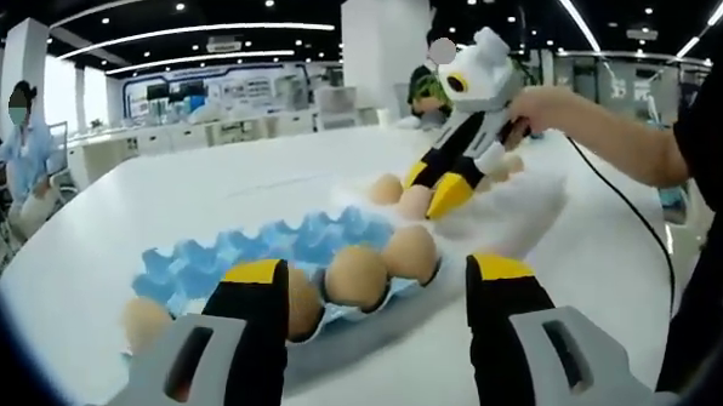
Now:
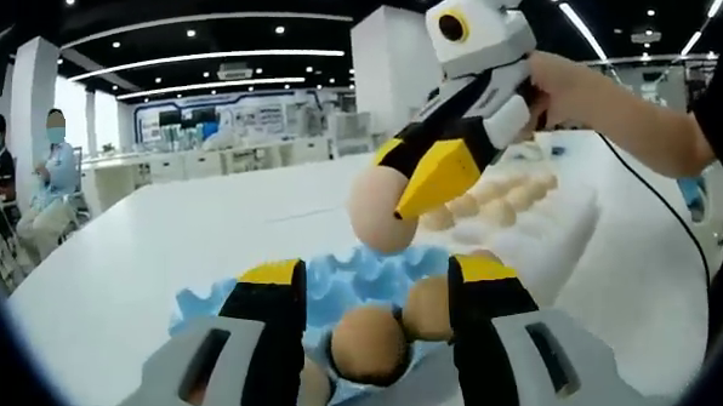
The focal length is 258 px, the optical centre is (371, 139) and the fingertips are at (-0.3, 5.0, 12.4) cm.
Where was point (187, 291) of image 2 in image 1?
[153, 251]
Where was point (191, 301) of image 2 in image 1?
[155, 259]
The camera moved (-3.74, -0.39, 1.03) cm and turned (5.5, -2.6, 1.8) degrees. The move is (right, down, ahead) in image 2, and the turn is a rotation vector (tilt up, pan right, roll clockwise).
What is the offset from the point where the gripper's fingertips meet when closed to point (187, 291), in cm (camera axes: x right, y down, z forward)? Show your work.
Same point in image 1: (153, 251)
Lens distortion: too large to triangulate
Depth ≈ 14.9 cm
Right of the camera ≈ -15.7 cm
Down from the camera ≈ 13.0 cm
Offset = (right, down, depth) - fingertips = (-15.7, 13.0, 14.9) - (-0.3, 5.0, 12.4) = (-15.4, 8.0, 2.5) cm
If I closed now, would that point be between the fingertips? no
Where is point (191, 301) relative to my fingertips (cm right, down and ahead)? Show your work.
Same point in image 1: (155, 259)
Lens distortion: too large to triangulate
Depth ≈ 14.2 cm
Right of the camera ≈ -14.9 cm
Down from the camera ≈ 13.4 cm
Offset = (right, down, depth) - fingertips = (-14.9, 13.4, 14.2) - (-0.3, 5.0, 12.4) = (-14.6, 8.4, 1.8) cm
If I closed now, would that point be between the fingertips? no
